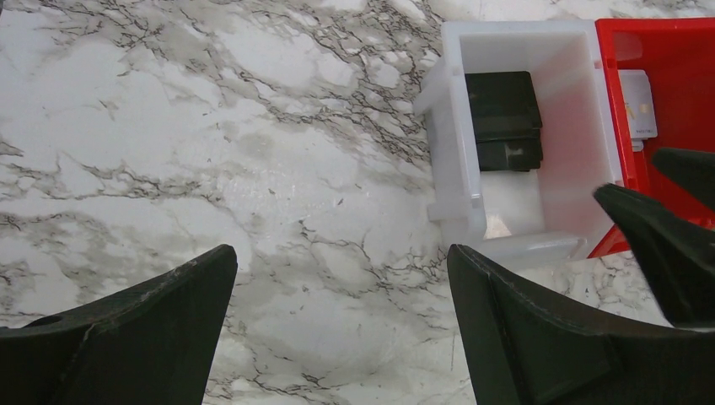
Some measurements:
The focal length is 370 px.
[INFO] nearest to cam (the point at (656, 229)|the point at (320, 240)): The point at (656, 229).
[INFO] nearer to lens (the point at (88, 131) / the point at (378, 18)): The point at (88, 131).
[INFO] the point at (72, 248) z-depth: 26 centimetres.
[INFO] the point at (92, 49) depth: 28 centimetres.
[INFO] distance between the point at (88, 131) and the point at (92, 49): 6 centimetres.
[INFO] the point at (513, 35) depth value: 25 centimetres.
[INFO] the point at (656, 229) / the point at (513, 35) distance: 16 centimetres.
